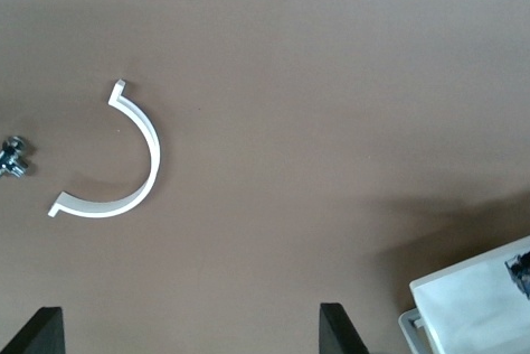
What distance is the white C-shaped clip at x=69, y=204 from the robot's fingertips? [mm] Just the number.
=> 418
